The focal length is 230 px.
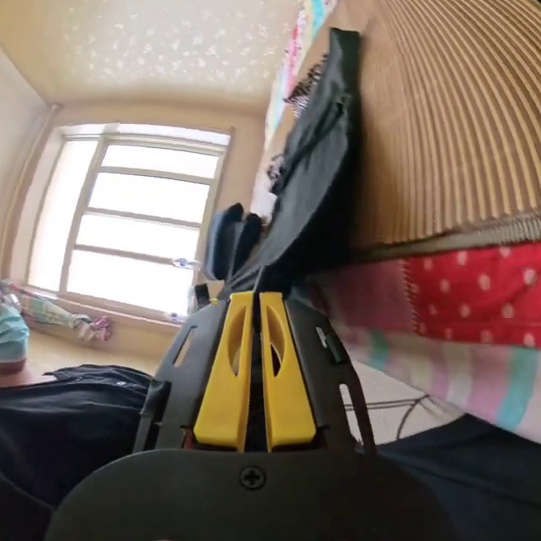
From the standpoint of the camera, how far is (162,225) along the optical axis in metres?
2.170

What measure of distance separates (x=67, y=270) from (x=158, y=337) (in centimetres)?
133.0

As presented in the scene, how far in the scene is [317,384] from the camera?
0.228ft

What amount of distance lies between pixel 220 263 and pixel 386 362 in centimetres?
100.3

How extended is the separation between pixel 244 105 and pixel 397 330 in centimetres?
260.5

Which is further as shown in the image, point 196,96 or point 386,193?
point 196,96

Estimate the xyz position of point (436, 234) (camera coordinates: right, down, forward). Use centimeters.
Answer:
(12.2, -3.0, 14.6)

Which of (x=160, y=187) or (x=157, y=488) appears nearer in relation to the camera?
(x=157, y=488)

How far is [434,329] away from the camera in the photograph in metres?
0.153

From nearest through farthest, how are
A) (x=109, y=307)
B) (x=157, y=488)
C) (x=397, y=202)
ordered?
(x=157, y=488) → (x=397, y=202) → (x=109, y=307)

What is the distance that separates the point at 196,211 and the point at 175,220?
0.774ft

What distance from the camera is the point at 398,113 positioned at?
0.665 feet

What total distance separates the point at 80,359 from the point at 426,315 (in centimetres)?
220.9

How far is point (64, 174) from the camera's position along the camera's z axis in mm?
1972

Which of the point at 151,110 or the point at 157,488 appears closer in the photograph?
the point at 157,488

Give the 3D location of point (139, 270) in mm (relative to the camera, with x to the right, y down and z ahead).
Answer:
(-1303, -29, 2086)

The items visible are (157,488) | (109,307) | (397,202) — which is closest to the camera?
(157,488)

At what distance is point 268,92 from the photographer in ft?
6.129

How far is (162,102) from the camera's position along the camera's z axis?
6.538 feet

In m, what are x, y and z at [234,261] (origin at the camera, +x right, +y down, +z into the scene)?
(-0.142, -0.039, 0.915)

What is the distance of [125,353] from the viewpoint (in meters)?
1.811

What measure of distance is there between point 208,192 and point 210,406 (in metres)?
2.434

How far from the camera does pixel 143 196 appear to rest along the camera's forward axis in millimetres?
2161
